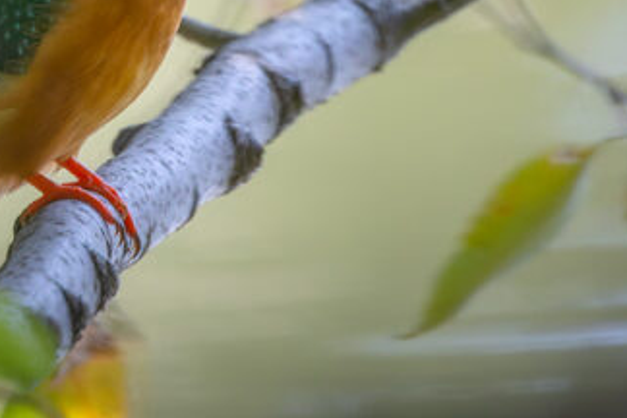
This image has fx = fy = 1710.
[request] Range to the surface at (173, 136)? Reply in plain English.
[reply] 374 mm or so.
[request] Find the distance between the green leaf at (506, 229) and the camera. Reply in plain English.
[reply] Maybe 384 mm.
[request] Is the surface at (148, 215) in excess of 200 mm from the lens?
[reply] yes
